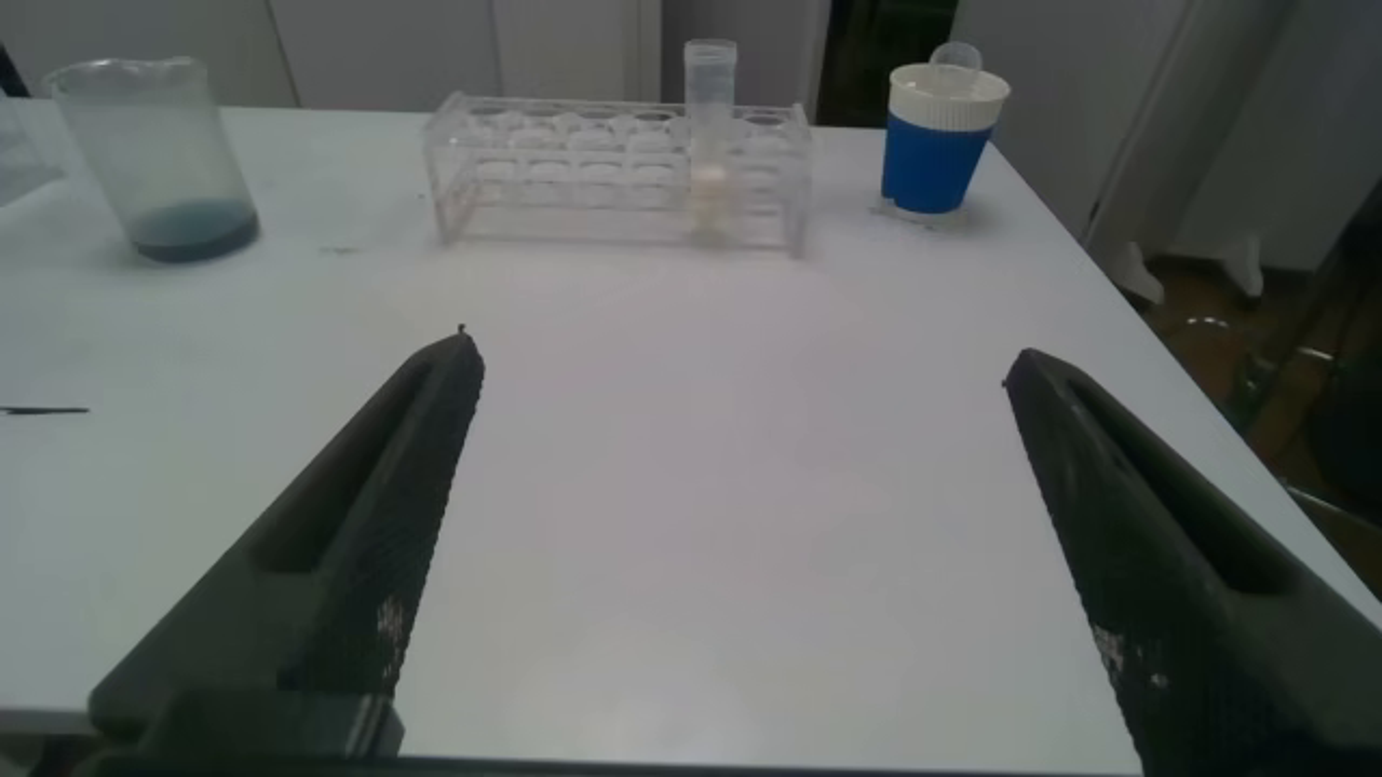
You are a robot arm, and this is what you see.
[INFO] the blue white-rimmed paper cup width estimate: 6.5 cm
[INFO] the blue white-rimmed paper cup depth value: 45.1 cm
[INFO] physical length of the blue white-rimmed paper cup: 9.5 cm
